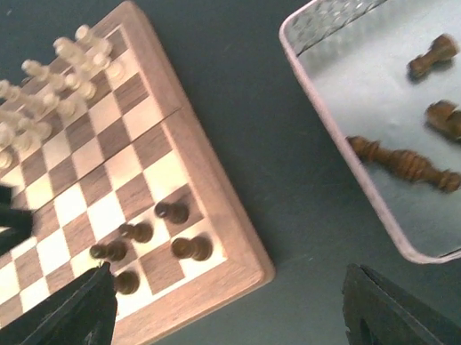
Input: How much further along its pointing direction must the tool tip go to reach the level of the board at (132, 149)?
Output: 18.9 centimeters from the fingertips.
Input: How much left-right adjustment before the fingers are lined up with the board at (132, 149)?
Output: It comes to 7.7 centimeters to the left.
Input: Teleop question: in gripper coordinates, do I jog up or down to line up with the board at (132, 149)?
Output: It's down in the gripper's frame.
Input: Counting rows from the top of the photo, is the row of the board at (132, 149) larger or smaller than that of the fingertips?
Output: The row number is smaller for the board at (132, 149).
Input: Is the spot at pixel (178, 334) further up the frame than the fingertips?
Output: No.
